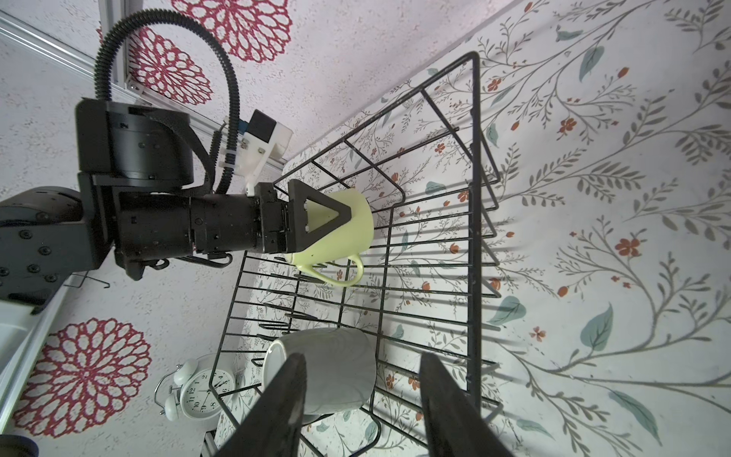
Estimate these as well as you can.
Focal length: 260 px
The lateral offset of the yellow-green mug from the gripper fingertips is seventeen millimetres left.
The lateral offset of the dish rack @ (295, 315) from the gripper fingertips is one hundred twenty-five millimetres left.
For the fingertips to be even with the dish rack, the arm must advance two hundred eighty-four millimetres.
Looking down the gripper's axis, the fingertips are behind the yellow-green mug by one hundred eighty-five millimetres.
